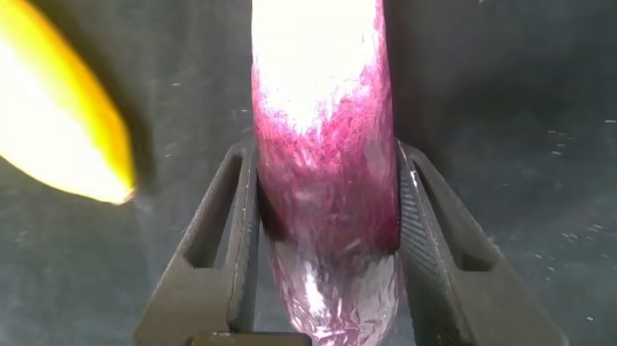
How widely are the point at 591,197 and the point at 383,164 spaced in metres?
0.10

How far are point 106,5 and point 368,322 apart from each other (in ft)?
0.42

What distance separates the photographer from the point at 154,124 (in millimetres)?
132

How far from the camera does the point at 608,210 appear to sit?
0.491ft

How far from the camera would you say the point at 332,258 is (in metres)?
0.10

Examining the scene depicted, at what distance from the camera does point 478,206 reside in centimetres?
15.0

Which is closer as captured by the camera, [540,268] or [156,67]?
[156,67]

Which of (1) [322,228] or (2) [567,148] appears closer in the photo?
(1) [322,228]

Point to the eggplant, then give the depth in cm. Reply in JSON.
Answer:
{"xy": [322, 132], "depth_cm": 9.2}

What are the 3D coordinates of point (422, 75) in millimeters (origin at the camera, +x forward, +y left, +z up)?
(124, -38, 33)

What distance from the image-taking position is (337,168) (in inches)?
3.77

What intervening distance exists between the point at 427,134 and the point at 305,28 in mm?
69

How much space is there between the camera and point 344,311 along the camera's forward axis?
11.3cm

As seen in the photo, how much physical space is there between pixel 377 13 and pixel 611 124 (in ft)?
0.34

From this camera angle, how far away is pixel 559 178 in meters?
0.14

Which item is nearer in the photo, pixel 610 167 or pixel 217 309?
pixel 217 309

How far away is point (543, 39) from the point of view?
0.12m

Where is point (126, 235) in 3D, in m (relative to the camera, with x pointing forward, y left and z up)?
(0.157, 0.078, -0.027)
